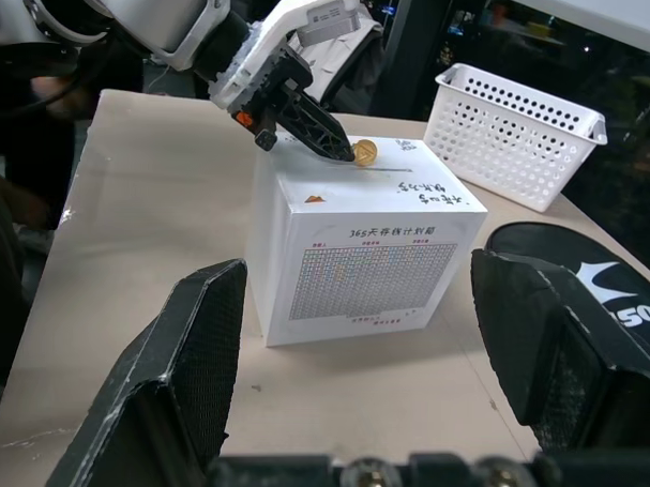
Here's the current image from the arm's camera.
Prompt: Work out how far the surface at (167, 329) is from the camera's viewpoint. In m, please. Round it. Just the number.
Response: 0.07

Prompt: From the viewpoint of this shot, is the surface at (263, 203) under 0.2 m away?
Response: no

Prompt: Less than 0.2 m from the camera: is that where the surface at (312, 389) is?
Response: no

